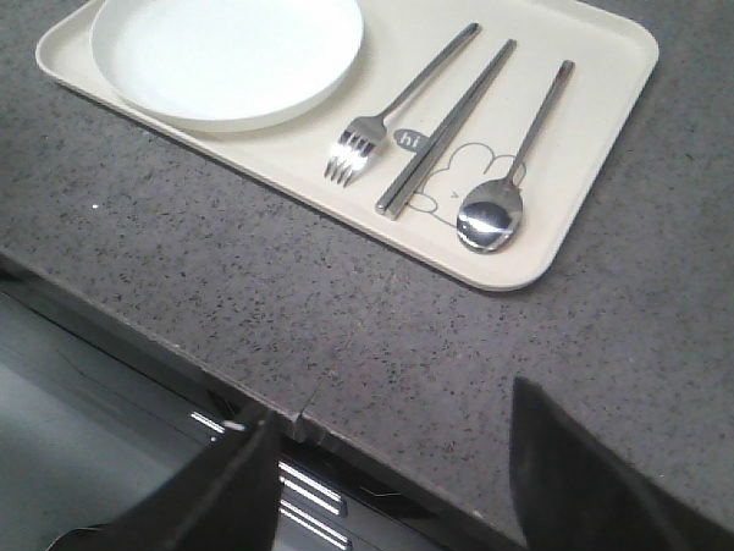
Sideways adjustment for the tray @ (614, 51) (cm)?
Answer:
Right 16.2 cm
Determine if the end effector, advanced 80 cm along its pointing direction, would still be short of the tray. (Y/N)
Answer:
N
How far should the hand move laterally to line up with the plate @ (213, 66) (cm)?
Answer:
Left 12.5 cm
